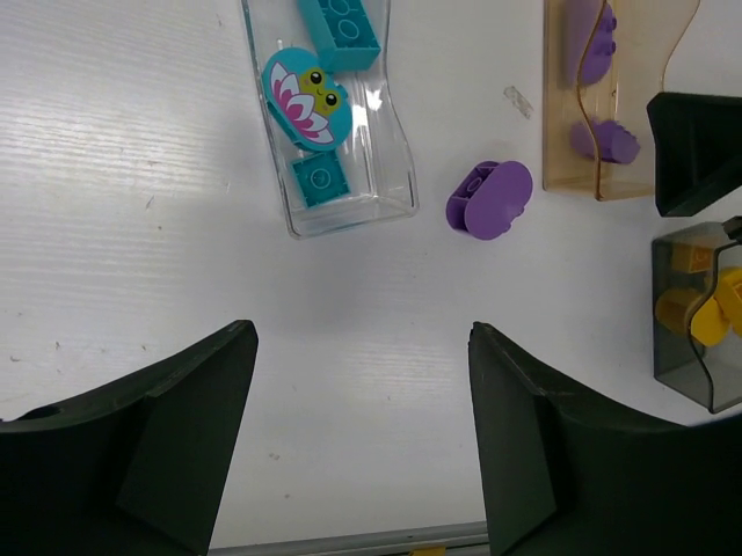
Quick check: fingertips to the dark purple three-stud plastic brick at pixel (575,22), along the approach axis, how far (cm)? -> 28.4 centimeters
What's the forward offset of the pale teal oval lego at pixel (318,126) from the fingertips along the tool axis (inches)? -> 6.5 inches
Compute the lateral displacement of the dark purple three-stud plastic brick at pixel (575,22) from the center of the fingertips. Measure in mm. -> 157 millimeters to the right
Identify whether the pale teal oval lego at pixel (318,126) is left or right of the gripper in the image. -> Left
